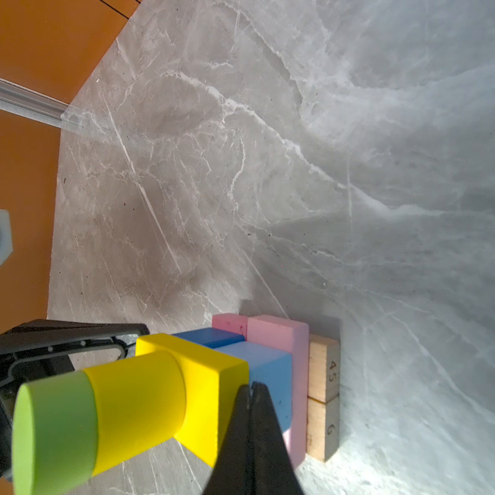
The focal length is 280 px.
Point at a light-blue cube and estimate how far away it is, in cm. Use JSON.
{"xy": [268, 361], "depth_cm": 11.4}
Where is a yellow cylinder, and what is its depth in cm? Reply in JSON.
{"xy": [139, 385], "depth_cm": 9.4}
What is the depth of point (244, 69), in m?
0.208
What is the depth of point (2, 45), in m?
0.475
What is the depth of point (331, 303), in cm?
14.6
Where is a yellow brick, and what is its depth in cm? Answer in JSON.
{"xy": [213, 372], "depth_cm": 9.4}
